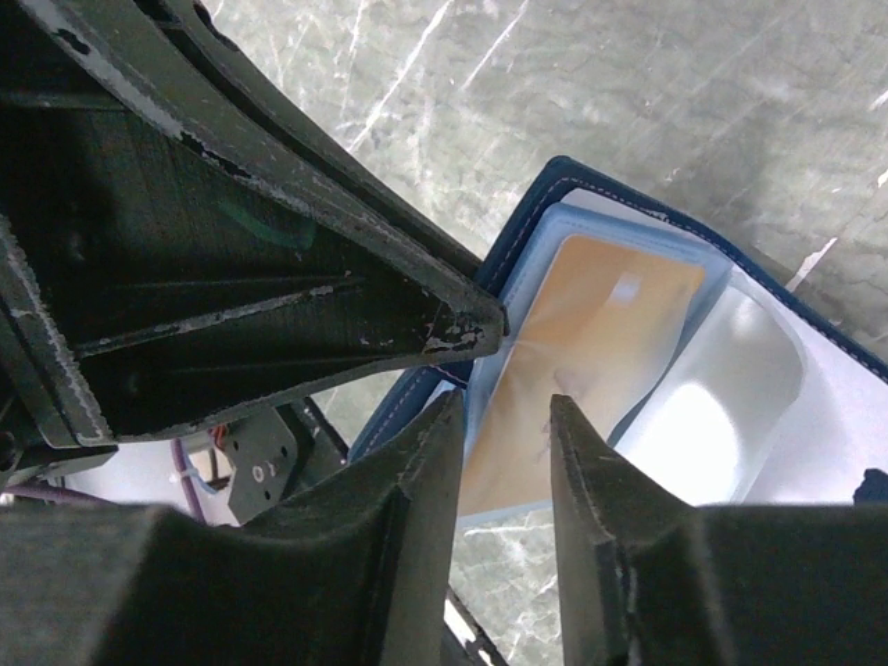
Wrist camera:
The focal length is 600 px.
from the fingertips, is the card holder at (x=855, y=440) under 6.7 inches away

Yes.

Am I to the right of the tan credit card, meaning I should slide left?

No.

